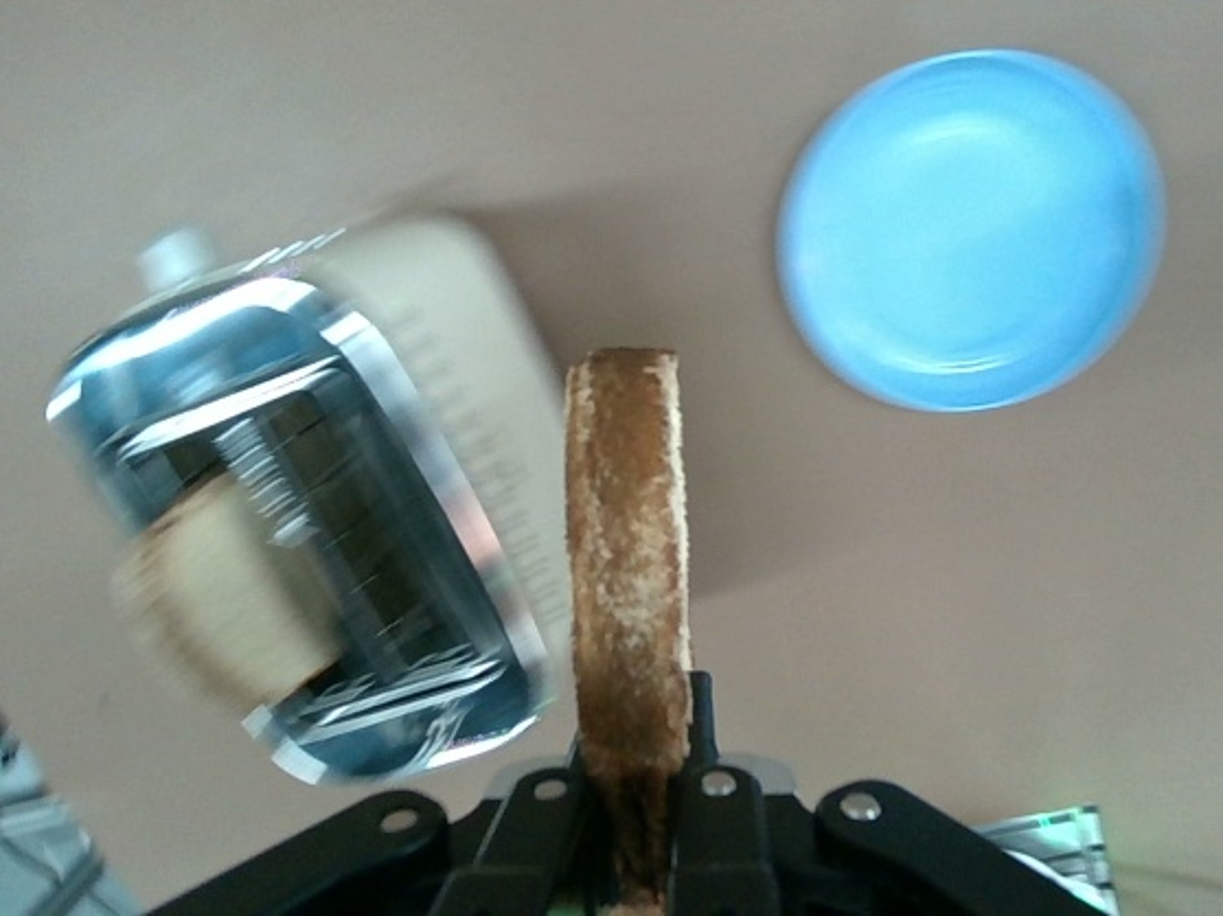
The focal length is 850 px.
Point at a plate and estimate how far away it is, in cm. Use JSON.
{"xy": [972, 220], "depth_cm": 48.0}
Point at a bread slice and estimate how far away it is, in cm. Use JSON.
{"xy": [625, 487], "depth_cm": 12.2}
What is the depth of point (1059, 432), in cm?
52.5
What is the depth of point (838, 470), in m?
0.54
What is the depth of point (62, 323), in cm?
53.3
